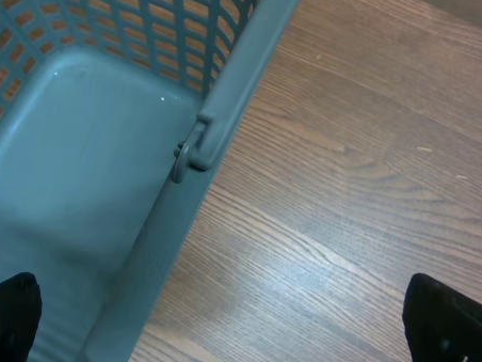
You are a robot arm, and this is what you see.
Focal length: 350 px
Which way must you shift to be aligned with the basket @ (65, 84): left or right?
Left, no doubt.

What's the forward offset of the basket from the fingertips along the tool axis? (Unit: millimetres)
That'd be 350 millimeters.

